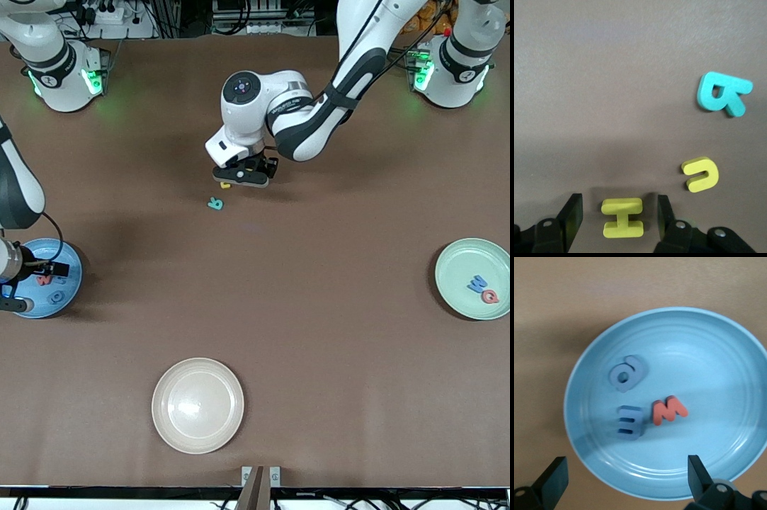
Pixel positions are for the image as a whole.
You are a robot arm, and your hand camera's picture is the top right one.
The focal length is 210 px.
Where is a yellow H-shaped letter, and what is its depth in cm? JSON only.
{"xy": [623, 216], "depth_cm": 15.9}
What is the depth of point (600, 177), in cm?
16.2
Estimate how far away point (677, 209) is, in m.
0.166
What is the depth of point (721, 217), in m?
0.168
